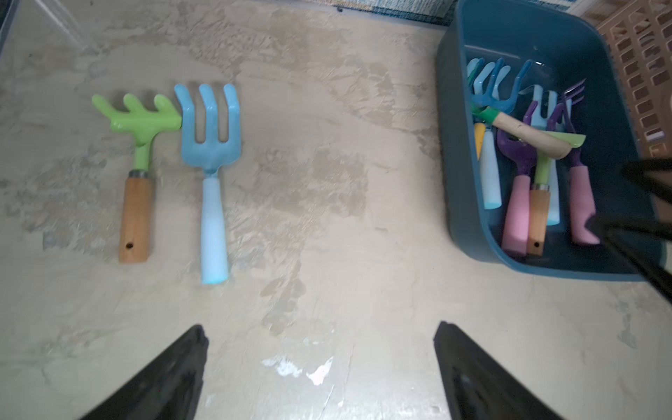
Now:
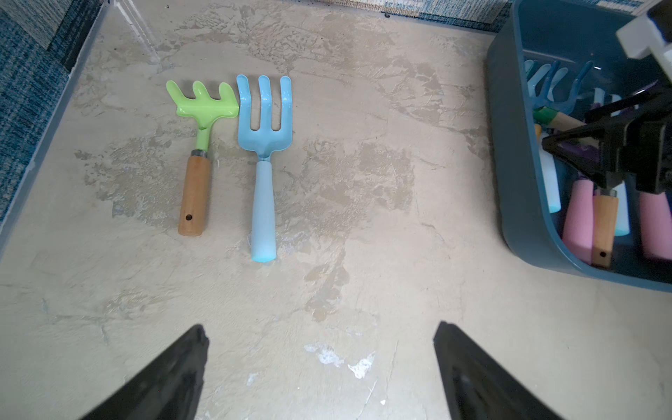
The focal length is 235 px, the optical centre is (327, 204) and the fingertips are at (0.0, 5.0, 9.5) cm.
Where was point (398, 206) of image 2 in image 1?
[352, 212]
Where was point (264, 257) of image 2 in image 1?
[215, 279]
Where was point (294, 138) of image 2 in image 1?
[243, 149]
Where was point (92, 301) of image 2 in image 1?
[27, 344]
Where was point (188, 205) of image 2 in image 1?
[128, 233]
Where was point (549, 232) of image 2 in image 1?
[484, 232]
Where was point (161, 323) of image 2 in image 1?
[108, 357]
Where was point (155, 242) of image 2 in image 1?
[95, 273]
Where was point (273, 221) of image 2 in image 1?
[224, 240]
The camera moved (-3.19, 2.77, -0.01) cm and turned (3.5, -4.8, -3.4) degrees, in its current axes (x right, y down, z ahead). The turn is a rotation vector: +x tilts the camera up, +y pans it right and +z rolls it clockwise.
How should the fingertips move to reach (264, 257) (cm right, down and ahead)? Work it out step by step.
In image 1: (215, 279)
Lens distortion: small
With the camera's turn undone = (215, 279) rotated by (-3.5, 4.8, 3.4) degrees = (232, 286)
Shift in x = 232 - 264 = -32 px
Pixels from centre = 232 - 327 = -95 px
Depth = (focal length * move right - pixels from centre * move ahead) / shift = (235 * (-3.19) - (-95) * (-0.01)) / (-32) = (-749.65 - 0.95) / (-32) = -750.6 / (-32) = 23.5 cm
Right of the camera: about -6.2 cm
Down from the camera: about 5.0 cm
Offset = (right, down, depth) - fingertips = (-6.2, 5.0, 23.5) - (0.0, 5.0, 9.5) = (-6.2, 0.0, 14.0) cm
Between the fingers? no
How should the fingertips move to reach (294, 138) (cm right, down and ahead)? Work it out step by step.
In image 1: (243, 149)
Lens distortion: small
With the camera's turn undone = (243, 149) rotated by (-3.5, 4.8, 3.4) degrees = (268, 161)
Shift in x = 268 - 294 = -26 px
Pixels from centre = 268 - 327 = -59 px
Depth = (focal length * move right - pixels from centre * move ahead) / shift = (235 * (-3.19) - (-59) * (-0.01)) / (-26) = (-749.65 - 0.59) / (-26) = -750.24 / (-26) = 28.9 cm
Right of the camera: about -4.0 cm
Down from the camera: about -7.5 cm
Offset = (right, down, depth) - fingertips = (-4.0, -7.5, 28.9) - (0.0, 5.0, 9.5) = (-4.0, -12.5, 19.4) cm
Between the fingers? no
